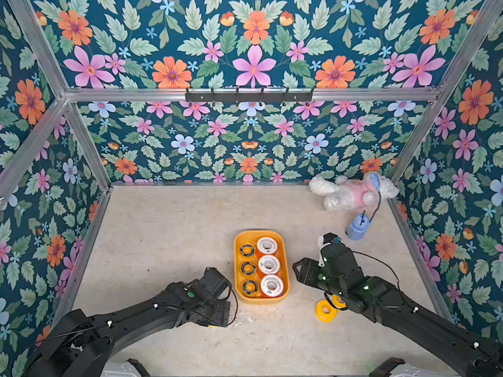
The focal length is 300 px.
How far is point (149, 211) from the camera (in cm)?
114.1
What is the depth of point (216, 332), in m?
0.861
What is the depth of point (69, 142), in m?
1.019
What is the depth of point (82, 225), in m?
1.118
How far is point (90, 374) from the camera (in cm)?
42.7
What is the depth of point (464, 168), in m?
0.882
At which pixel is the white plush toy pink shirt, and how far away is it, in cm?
(340, 193), 105.7 cm
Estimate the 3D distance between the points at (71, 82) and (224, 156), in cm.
55.8
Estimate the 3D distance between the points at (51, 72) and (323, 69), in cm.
80.8
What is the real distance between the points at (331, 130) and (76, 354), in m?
1.002
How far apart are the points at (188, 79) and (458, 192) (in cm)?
89.3
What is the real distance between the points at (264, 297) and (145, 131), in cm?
70.2
